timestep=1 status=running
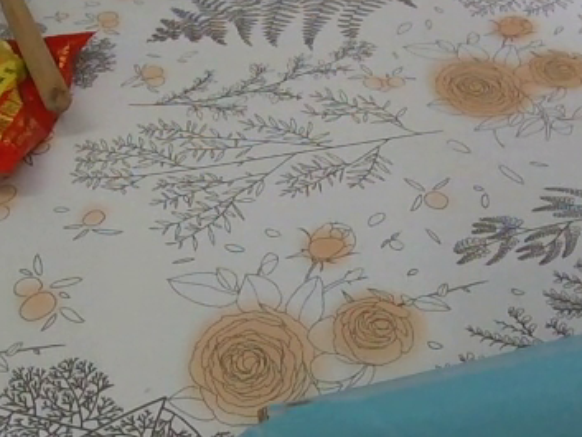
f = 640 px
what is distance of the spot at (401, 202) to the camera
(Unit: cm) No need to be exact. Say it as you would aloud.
twenty-five centimetres
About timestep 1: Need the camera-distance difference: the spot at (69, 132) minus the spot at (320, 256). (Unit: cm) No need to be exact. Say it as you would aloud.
five centimetres
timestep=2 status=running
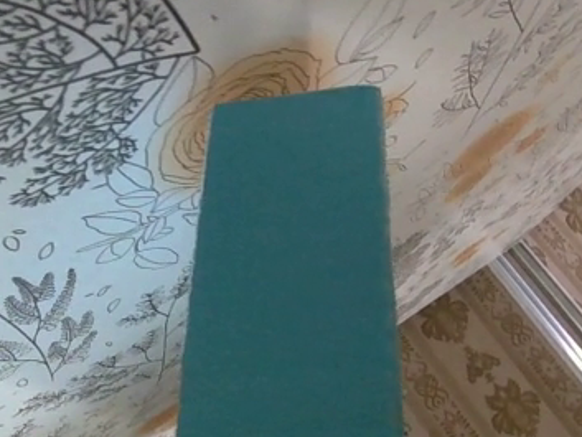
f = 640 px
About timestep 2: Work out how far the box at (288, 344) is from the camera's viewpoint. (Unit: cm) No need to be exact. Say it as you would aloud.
eight centimetres
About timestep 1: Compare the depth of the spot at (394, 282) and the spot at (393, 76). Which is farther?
the spot at (393, 76)
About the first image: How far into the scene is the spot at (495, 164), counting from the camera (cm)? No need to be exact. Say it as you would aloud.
twenty-seven centimetres
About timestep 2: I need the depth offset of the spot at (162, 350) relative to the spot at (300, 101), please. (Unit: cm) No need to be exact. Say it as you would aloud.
thirteen centimetres
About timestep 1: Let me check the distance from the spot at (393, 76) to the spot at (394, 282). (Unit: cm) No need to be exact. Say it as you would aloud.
twelve centimetres
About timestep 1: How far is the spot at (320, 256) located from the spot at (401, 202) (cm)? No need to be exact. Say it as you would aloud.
four centimetres
